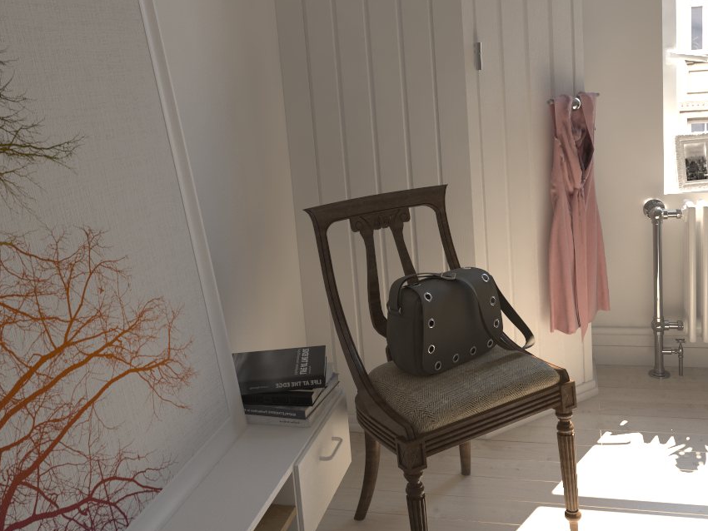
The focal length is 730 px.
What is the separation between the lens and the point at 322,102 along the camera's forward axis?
7.81 ft

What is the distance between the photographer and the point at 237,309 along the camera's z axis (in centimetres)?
209

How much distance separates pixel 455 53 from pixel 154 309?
4.16 feet

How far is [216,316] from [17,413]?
0.61m

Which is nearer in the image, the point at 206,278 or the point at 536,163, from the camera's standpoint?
the point at 206,278

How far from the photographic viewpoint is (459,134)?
2.29 meters

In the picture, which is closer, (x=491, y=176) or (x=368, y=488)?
(x=368, y=488)

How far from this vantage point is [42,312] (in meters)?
1.18

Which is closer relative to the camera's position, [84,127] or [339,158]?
[84,127]

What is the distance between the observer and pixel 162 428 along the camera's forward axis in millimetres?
1463

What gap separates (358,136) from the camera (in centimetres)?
238

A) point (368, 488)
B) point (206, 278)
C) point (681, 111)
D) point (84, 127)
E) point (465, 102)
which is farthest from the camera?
point (681, 111)

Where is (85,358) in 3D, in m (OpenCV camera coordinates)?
(-0.45, 0.15, 1.27)

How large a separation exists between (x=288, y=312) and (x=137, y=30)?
3.89 ft

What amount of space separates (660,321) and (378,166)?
4.19 feet

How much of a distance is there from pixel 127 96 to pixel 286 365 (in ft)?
2.47

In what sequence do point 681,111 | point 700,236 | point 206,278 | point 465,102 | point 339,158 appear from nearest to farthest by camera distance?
point 206,278 → point 465,102 → point 339,158 → point 700,236 → point 681,111

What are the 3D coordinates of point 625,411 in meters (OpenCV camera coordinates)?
(0.95, 0.51, 2.62)

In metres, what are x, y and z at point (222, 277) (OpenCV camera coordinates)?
(-0.35, 0.03, 2.00)

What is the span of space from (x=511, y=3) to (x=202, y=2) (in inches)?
39.1

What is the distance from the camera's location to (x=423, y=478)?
7.64ft

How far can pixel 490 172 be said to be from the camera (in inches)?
92.5

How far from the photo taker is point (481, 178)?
2346 millimetres
